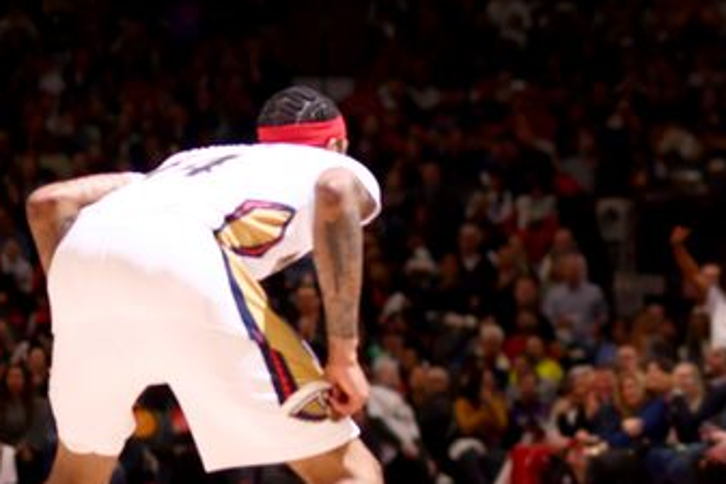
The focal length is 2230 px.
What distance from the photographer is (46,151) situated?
19.6m

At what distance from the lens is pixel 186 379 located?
14.5 feet

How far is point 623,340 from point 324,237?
11.7 metres

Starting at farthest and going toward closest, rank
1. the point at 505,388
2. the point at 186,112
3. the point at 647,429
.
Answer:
the point at 186,112 → the point at 505,388 → the point at 647,429

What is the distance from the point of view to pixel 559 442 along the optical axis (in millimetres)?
14155

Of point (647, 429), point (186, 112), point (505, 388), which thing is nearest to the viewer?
point (647, 429)

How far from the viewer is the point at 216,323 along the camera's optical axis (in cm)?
438

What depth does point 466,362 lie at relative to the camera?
1587 cm

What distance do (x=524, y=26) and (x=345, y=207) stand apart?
57.3 ft

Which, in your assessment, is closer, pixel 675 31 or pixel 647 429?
pixel 647 429

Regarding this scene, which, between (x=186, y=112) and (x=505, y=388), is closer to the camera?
(x=505, y=388)

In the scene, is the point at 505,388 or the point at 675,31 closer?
the point at 505,388

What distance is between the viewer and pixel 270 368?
4371mm

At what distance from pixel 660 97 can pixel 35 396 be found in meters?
6.95

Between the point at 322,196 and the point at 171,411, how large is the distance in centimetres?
1150

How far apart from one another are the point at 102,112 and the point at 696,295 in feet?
20.7

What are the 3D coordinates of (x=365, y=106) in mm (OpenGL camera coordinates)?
(23, 1223, -20264)

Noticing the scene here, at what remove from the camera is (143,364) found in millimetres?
4472

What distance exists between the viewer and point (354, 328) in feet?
14.4

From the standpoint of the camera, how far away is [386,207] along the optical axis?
1857cm

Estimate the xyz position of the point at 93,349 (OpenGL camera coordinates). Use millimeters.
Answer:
(-534, -215, -4509)

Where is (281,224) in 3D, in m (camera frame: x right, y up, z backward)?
(-0.16, 0.03, -4.48)

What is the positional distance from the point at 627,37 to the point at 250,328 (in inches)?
670
